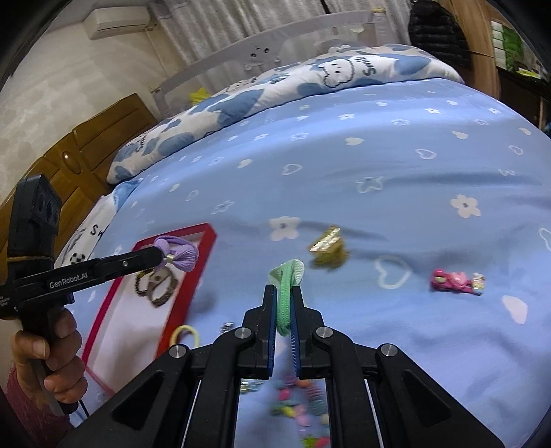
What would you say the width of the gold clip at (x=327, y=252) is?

3.5 cm.

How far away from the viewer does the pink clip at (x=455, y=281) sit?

13.7 cm.

